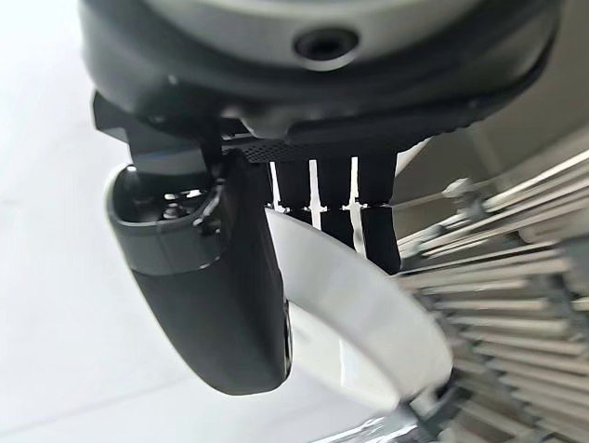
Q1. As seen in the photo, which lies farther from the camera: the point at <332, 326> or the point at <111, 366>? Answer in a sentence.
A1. The point at <111, 366> sits farther back.

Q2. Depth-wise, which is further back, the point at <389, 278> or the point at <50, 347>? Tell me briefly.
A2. Looks like the point at <50, 347>.

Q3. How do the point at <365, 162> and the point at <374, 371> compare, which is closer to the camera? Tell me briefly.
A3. Going with the point at <374, 371>.

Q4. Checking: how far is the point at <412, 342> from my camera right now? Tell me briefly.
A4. Looks like 11.0cm.

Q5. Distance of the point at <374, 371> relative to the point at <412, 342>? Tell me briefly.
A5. roughly 1.9cm

